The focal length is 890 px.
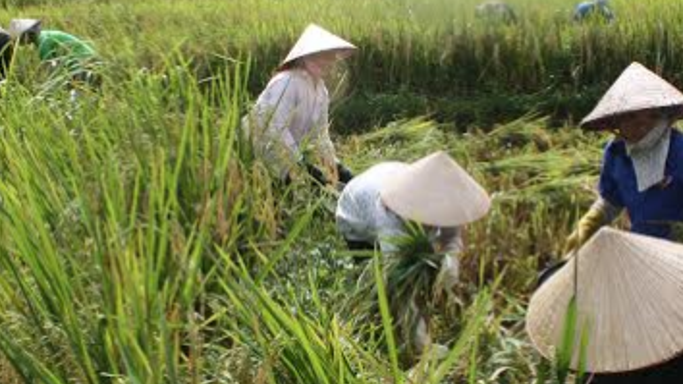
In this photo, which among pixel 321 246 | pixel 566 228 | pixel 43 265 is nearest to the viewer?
pixel 43 265

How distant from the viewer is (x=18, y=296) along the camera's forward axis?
1.61 meters

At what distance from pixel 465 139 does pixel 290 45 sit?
2249mm

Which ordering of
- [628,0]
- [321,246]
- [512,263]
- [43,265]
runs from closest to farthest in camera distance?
[43,265] → [321,246] → [512,263] → [628,0]

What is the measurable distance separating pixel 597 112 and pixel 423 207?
706 millimetres

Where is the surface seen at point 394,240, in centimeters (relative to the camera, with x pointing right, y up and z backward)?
(15, -14, -260)

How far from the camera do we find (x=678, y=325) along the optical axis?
1.78 meters

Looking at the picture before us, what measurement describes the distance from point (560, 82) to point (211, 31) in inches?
116

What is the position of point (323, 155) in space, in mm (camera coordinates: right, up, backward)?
(-71, 140, -3471)

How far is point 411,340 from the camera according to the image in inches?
96.1

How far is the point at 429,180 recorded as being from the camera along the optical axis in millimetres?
2703

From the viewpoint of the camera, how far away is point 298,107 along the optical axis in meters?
3.54

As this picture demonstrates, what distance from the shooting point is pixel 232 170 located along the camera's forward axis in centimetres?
235

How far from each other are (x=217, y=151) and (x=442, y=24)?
526 cm

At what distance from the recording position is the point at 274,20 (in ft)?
26.1

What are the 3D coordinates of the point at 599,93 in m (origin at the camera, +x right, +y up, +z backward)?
(1.99, 0.76, -6.98)

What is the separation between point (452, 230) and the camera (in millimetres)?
2889

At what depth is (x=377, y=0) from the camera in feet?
29.1

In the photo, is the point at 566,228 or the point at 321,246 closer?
the point at 321,246

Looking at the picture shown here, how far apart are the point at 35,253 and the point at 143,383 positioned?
0.49 metres

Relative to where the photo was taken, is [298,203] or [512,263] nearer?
[298,203]

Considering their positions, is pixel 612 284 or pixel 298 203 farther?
pixel 298 203

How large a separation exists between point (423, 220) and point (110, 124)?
3.11 ft
